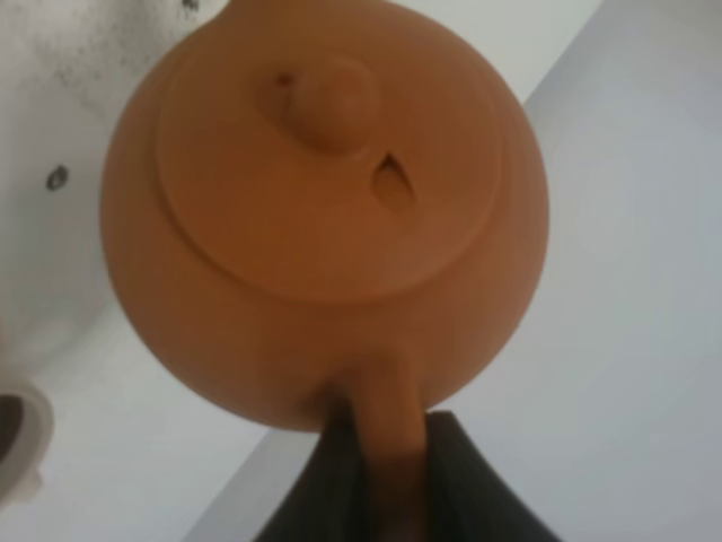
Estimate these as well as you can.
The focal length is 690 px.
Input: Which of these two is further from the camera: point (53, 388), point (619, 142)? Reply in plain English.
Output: Point (619, 142) is further away.
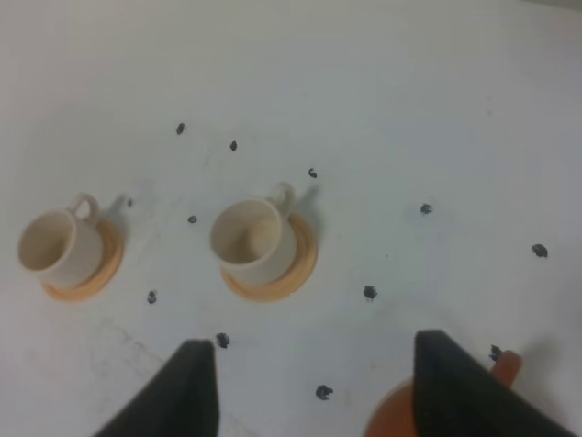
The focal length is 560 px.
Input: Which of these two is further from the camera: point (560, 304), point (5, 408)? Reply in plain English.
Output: Point (5, 408) is further away.
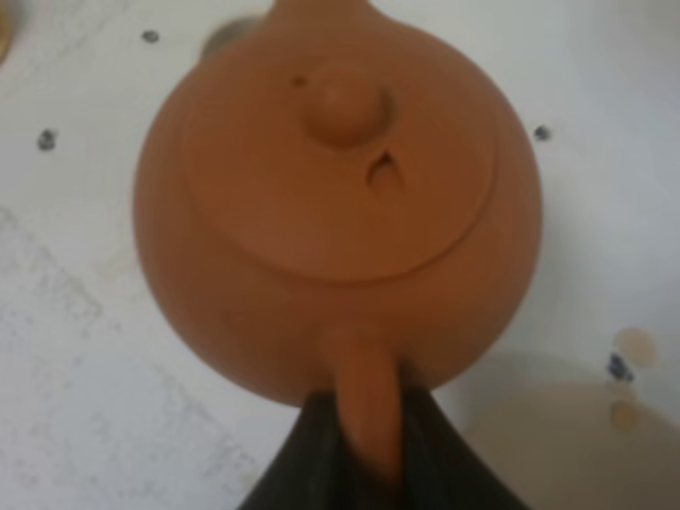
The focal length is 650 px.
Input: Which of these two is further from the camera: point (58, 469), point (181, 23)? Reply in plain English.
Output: Point (181, 23) is further away.
